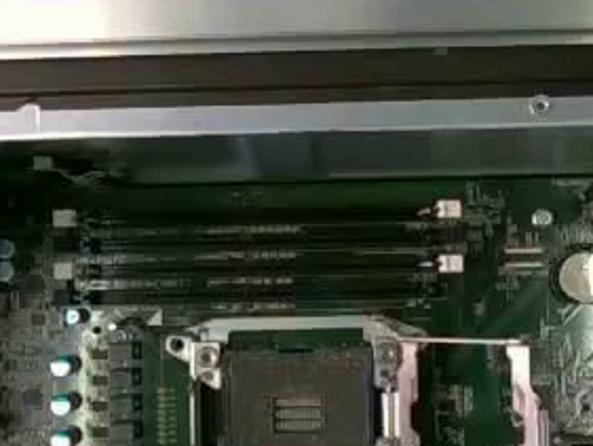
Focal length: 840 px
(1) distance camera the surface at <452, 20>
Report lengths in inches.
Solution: Approximately 14.2 inches.
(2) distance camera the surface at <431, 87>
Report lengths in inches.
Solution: Approximately 7.4 inches.
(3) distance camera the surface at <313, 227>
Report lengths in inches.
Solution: Approximately 13.1 inches.
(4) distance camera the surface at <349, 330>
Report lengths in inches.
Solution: Approximately 13.0 inches.
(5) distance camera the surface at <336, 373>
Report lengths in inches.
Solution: Approximately 12.9 inches.
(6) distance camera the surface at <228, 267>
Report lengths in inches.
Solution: Approximately 13.1 inches.
